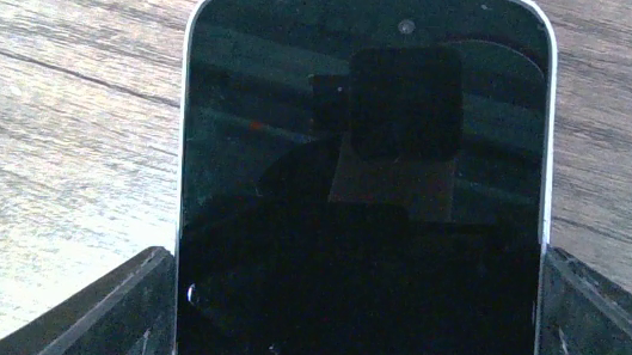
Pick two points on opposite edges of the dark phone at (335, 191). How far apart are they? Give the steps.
Actual size ≈ 7.0 cm
Endpoints: (182, 187), (545, 198)
Size in pixels = √((545 − 182)² + (198 − 187)²) = 363 px
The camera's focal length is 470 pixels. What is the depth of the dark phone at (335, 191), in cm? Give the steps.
Depth = focal length × actual size ÷ size in pixels = 470 × 7.0 ÷ 363 = 9.1 cm
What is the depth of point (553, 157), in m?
0.11
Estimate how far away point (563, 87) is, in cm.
11.3
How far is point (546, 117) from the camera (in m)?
0.09
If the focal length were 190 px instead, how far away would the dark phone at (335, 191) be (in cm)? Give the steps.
Depth = focal length × actual size ÷ size in pixels = 190 × 7.0 ÷ 363 = 3.7 cm
